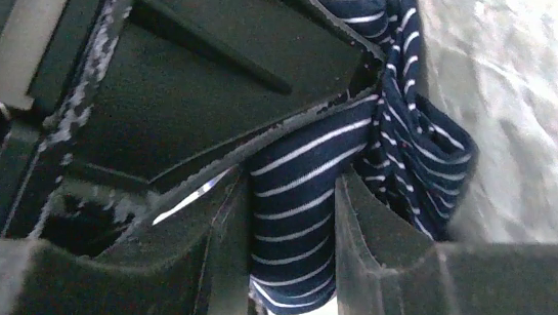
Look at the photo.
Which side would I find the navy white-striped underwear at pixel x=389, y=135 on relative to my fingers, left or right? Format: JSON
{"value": "right"}
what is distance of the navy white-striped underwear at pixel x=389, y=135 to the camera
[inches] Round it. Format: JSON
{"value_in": 5}
